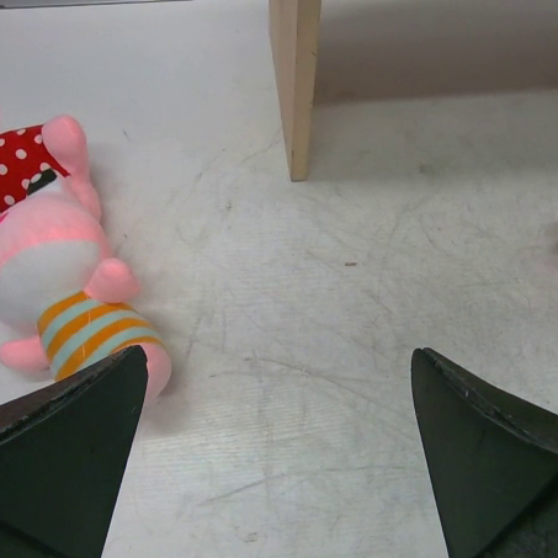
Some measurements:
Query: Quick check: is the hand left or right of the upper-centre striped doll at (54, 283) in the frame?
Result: right
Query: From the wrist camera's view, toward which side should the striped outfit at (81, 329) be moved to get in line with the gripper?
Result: right
